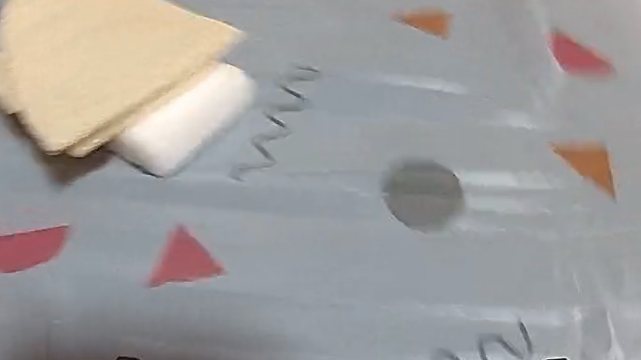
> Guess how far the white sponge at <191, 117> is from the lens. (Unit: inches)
8.4 inches
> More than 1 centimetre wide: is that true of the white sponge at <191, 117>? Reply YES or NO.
YES
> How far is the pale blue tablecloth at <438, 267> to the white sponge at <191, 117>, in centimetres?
10.8 centimetres
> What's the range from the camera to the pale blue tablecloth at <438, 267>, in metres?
0.195 metres
